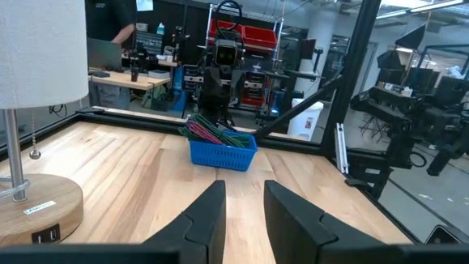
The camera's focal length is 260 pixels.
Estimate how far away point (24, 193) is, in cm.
32.5
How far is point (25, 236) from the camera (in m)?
0.279
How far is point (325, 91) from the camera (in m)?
0.735
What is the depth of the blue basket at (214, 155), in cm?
55.9
